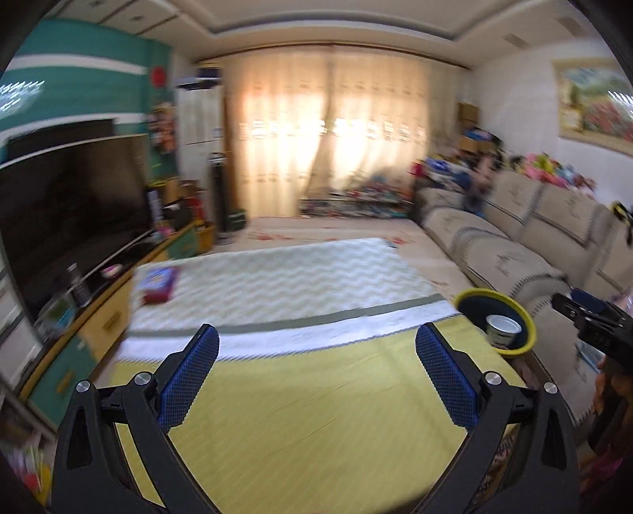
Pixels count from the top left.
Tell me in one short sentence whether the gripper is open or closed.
The gripper is open.
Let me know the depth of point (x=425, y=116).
The distance between the camera and point (x=425, y=116) comes out to 239.8 cm.
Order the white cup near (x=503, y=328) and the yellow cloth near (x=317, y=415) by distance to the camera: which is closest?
The white cup near (x=503, y=328) and the yellow cloth near (x=317, y=415) differ in depth, and the closer of them is the yellow cloth.
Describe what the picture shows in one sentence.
A wide-angle view of a cluttered living room shows a yellow and white patterned cloth spread out in front of a black gripper, with a large TV on the left, a sofa on the right and bright curtains at the back.
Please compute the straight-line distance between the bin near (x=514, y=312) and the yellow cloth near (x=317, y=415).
Going straight from the bin near (x=514, y=312) to the yellow cloth near (x=317, y=415) covers 54.9 cm.
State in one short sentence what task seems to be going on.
A gripper seems to be handling or spreading out the cloth laid in front of it.
